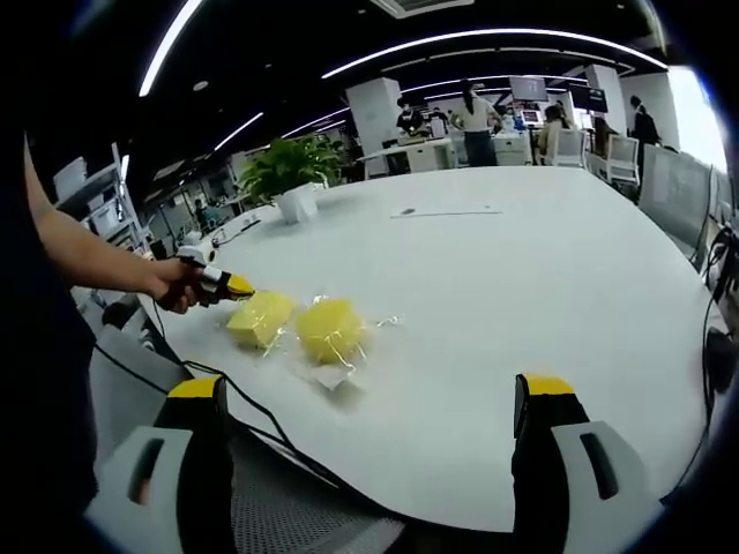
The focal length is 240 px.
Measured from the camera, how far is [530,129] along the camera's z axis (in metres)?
2.234

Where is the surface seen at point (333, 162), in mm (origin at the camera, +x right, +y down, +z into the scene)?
(-147, -419, 854)

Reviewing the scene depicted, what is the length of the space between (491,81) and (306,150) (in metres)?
6.885

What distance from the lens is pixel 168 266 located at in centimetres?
31.8

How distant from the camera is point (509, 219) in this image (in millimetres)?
452

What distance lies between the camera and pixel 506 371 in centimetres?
19.4

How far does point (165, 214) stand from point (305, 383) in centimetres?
661.9

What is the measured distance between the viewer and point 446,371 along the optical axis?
21.9 cm

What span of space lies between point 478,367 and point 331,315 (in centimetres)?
17.2

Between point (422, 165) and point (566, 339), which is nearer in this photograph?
point (566, 339)

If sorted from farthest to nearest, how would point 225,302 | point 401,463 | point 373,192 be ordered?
point 373,192 > point 225,302 > point 401,463

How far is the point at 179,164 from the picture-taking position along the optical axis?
4.236 metres

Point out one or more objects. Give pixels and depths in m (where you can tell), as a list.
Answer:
- potted plant (289, 173): 0.752 m
- black cable (270, 418)
- squarish block (259, 319): 0.327 m
- rounder block (329, 330): 0.258 m

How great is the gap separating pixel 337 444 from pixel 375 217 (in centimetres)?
57.8

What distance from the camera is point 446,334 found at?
0.854 ft

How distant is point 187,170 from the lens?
176.89 inches

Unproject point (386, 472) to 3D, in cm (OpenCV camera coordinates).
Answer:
(1.2, 16.2, 14.6)

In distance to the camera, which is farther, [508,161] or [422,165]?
[422,165]
